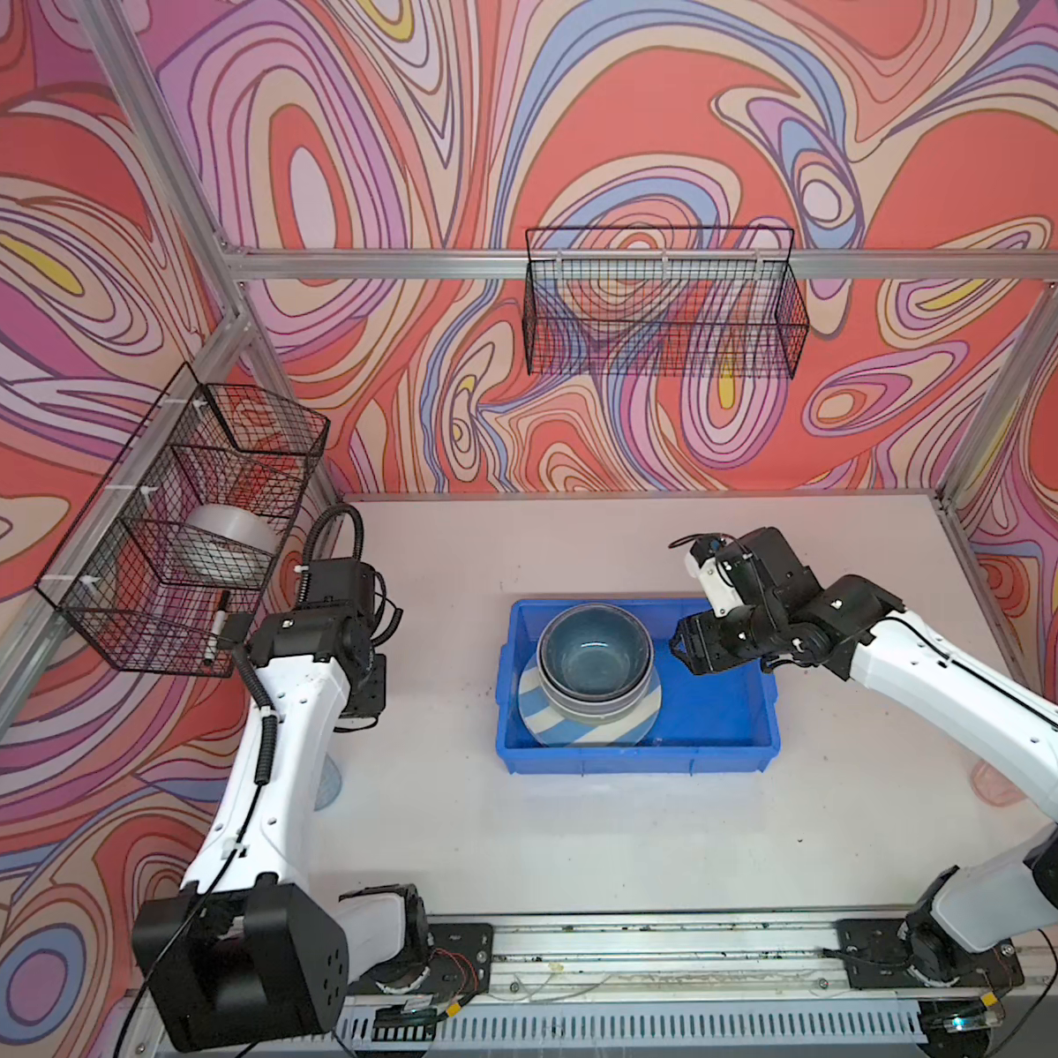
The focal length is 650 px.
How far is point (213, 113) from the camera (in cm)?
79.3
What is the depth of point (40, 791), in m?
0.63
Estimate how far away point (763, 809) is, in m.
0.87
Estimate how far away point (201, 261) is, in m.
0.89
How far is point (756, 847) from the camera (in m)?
0.83
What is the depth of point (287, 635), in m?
0.54
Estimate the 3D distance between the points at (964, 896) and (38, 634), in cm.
89.1
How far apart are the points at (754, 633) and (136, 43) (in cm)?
95.2
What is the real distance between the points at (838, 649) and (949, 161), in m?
0.71
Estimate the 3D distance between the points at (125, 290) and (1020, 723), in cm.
100.2
